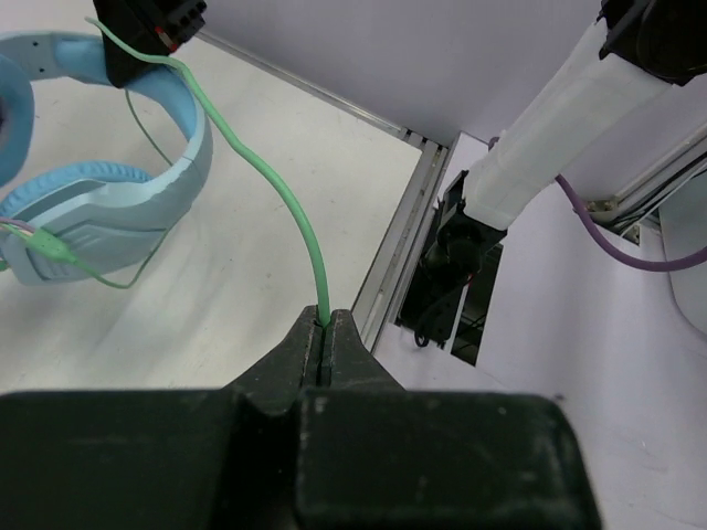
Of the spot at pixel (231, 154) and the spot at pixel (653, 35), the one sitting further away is the spot at pixel (231, 154).
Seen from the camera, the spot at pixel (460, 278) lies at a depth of 21.6 in.
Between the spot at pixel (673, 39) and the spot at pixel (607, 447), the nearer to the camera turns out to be the spot at pixel (673, 39).
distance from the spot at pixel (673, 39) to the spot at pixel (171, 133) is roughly 21.5 in
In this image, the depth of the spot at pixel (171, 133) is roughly 23.1 in.
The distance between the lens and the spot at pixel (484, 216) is 17.5 in.
